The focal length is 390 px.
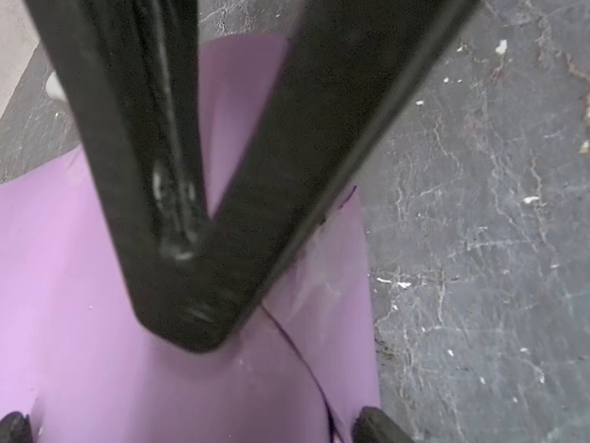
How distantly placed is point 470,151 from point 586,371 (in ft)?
0.232

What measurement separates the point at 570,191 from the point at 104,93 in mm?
141

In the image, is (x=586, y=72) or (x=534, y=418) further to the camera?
(x=586, y=72)

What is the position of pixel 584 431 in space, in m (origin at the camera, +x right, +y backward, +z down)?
(0.067, -0.116, 0.048)

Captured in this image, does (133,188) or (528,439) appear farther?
(528,439)

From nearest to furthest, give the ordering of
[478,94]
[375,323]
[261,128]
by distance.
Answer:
[261,128], [375,323], [478,94]

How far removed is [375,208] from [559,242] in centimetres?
5.3

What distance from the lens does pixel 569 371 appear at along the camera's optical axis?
12.3 centimetres

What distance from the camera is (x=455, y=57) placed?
177mm

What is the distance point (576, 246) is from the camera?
13.4cm

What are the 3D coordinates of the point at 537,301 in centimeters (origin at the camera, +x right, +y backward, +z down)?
(6.5, -13.1, 2.1)

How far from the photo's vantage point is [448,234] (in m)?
0.149

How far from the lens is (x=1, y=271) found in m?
0.119

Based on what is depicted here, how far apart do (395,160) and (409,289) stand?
5.0cm

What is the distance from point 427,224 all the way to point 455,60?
0.222ft

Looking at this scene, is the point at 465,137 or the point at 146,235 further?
the point at 465,137

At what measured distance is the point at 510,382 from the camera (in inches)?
4.94

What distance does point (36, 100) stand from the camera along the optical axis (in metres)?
0.386

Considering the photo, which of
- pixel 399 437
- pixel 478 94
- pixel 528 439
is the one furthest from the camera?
pixel 478 94

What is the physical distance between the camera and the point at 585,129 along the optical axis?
0.483ft

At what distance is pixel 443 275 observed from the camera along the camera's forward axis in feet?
0.471

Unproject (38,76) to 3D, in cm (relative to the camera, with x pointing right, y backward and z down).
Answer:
(-31.5, -41.6, -17.0)
